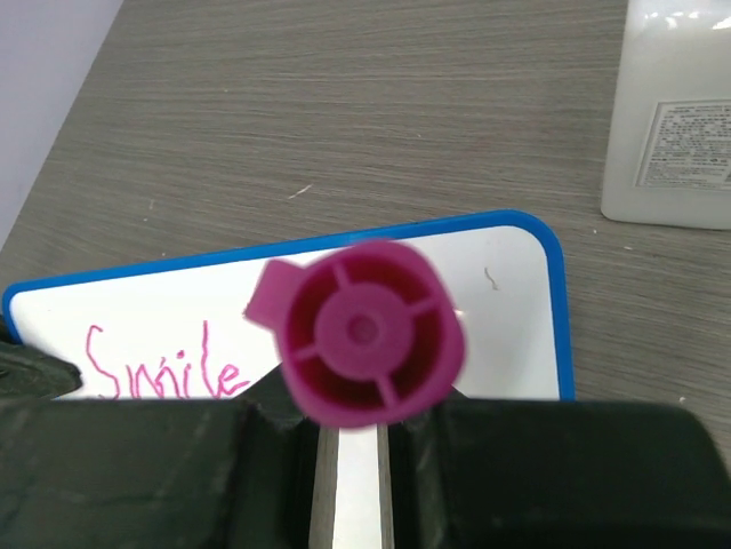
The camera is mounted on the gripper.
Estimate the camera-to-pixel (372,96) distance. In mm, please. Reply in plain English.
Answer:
Close to 387 mm.
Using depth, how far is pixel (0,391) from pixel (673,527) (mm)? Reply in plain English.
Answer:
approx 313 mm
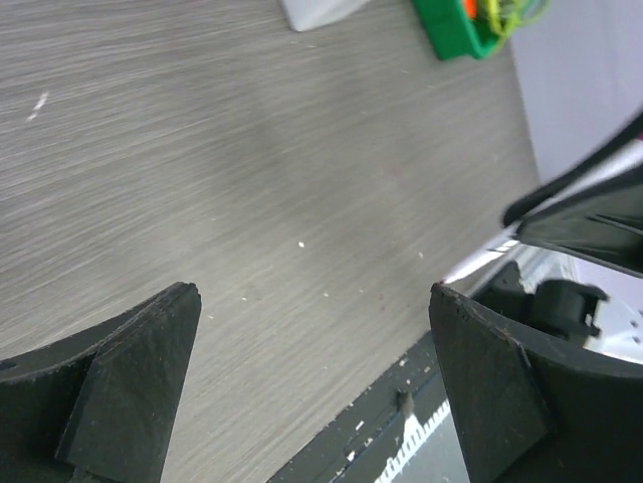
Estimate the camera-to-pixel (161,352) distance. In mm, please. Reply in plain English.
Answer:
Close to 112 mm.
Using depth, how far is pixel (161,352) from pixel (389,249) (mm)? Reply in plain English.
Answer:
approx 389 mm
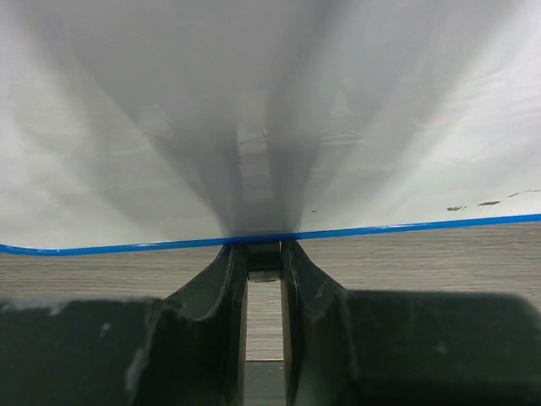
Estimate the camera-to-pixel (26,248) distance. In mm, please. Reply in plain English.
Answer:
Close to 149 mm.
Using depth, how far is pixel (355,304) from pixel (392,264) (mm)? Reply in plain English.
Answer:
approx 141 mm
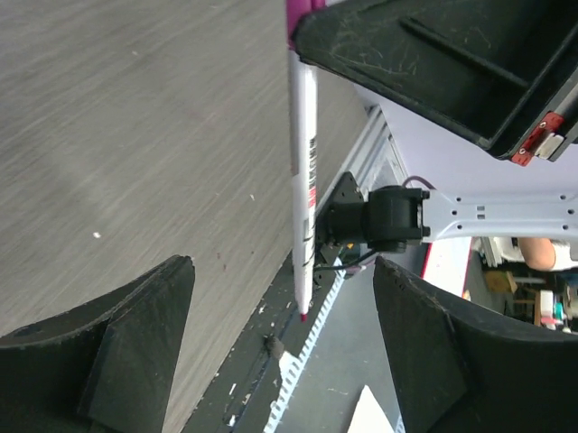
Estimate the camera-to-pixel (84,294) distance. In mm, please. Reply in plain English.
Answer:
Close to 282 mm.
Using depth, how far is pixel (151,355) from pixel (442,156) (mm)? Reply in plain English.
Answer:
approx 754 mm
